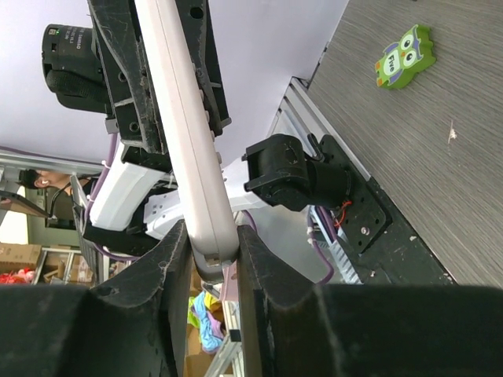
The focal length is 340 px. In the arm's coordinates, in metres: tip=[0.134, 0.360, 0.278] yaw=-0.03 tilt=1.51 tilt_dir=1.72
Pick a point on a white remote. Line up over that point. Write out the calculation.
White remote: pixel (181, 118)
Where the gripper would land: right of the picture
Offset right in the picture ≈ 0.039 m (as if seen from straight overhead; perspective puts the point's pixel left of the landing spot)
Offset up in the picture ≈ 0.023 m
Picture right, in the arm's axes = (cos(yaw), sin(yaw)) = (cos(-0.03), sin(-0.03)) = (1.000, -0.030)
Picture up, in the arm's axes = (-sin(yaw), cos(yaw)) = (0.030, 1.000)
Move = offset right × picture right + offset up × picture up = 0.039 × (1.000, -0.030) + 0.023 × (0.030, 1.000) = (0.040, 0.022) m
Goal = tip + move = (0.134, 0.360) + (0.040, 0.022) = (0.174, 0.382) m
Length of the move = √(0.040² + 0.022²) = 0.046 m
Lined up already (within 0.02 m)? 0.046 ≥ 0.02, so no
